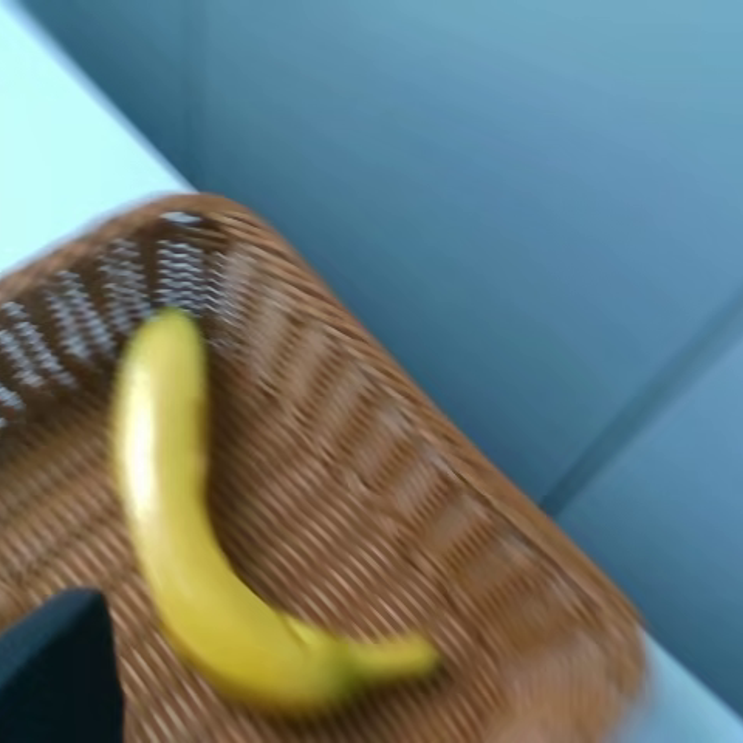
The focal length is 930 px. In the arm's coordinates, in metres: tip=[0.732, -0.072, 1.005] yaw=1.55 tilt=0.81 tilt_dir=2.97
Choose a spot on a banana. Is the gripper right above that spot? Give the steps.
Banana: pixel (171, 496)
Where the gripper would land: (348, 727)
Offset right in the picture ≈ -0.073 m
Offset up in the picture ≈ 0.083 m
Picture right, in the arm's axes = (cos(yaw), sin(yaw)) = (cos(1.55), sin(1.55)) = (0.021, 1.000)
Picture up, in the arm's axes = (-sin(yaw), cos(yaw)) = (-1.000, 0.021)
Move = offset right × picture right + offset up × picture up = -0.073 × (0.021, 1.000) + 0.083 × (-1.000, 0.021) = (-0.085, -0.071) m
Goal = tip + move = (0.732, -0.072) + (-0.085, -0.071) = (0.647, -0.143) m
Distance to move = √((-0.085)² + (-0.071)²) = 0.111 m
Lined up (within 0.02 m)? 0.111 ≥ 0.02, so no
